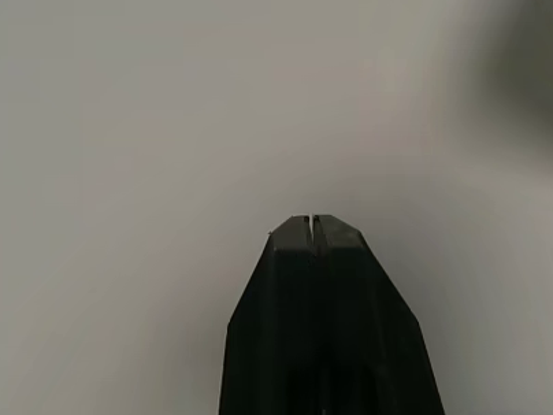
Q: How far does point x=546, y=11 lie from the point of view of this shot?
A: roughly 17.0 cm
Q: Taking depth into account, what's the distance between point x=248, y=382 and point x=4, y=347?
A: roughly 14.9 cm
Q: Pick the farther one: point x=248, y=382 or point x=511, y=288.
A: point x=511, y=288
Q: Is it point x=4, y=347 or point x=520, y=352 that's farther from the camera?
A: point x=4, y=347
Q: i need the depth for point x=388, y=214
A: roughly 16.4 cm
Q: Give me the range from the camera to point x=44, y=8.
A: roughly 24.9 cm
